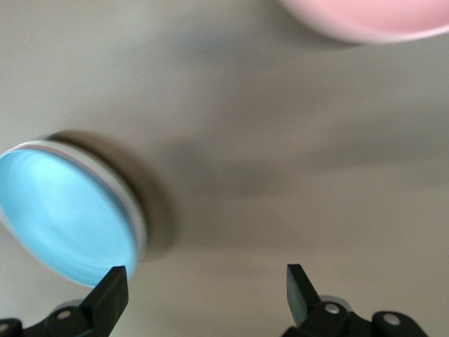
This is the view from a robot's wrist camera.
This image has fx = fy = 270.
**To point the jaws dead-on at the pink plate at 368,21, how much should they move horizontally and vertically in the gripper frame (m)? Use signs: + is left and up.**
-0.093, 0.145

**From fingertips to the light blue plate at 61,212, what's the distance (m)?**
0.255

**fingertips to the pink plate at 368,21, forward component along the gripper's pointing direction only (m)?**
0.006

